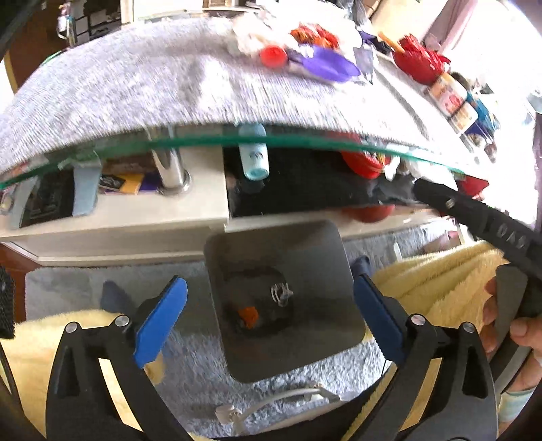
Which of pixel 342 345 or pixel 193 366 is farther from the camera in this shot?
pixel 193 366

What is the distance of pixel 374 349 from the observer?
1.488 ft

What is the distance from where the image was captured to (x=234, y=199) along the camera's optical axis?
11.96 inches

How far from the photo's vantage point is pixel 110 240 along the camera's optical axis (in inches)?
10.61

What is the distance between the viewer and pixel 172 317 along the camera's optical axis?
8.5cm

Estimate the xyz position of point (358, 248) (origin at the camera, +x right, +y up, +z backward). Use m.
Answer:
(0.254, -0.088, -0.570)

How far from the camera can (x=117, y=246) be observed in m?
0.30

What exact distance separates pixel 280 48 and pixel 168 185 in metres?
0.22

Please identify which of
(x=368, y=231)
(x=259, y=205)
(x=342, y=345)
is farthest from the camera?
(x=368, y=231)

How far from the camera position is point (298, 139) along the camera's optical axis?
5.85 inches

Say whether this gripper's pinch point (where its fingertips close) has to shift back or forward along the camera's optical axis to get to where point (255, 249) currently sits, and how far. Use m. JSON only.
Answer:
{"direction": "forward", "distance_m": 0.132}

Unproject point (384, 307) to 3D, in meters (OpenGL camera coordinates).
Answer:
(0.049, -0.038, -0.074)

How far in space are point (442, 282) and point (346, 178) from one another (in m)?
0.26

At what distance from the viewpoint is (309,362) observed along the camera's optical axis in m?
0.21

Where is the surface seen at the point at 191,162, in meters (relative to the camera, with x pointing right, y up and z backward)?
(-0.125, 0.088, -0.301)

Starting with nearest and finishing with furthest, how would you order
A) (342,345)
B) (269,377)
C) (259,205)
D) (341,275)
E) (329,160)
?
(269,377) → (342,345) → (341,275) → (259,205) → (329,160)

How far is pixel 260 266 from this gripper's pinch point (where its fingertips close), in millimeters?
128

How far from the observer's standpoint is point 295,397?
35.7cm

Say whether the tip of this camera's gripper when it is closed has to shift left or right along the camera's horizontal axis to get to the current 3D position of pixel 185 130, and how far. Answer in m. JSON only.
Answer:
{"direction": "left", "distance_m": 0.059}

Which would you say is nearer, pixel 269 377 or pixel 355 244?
pixel 269 377

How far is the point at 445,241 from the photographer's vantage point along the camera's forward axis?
535 millimetres

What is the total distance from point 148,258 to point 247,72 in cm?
39.4

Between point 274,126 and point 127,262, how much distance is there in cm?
44.5

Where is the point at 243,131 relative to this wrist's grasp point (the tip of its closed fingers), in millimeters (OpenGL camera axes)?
(-20, 96, -5)

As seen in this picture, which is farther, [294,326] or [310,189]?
[310,189]

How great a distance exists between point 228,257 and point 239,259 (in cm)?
1.4

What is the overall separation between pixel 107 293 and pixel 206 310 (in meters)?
0.25
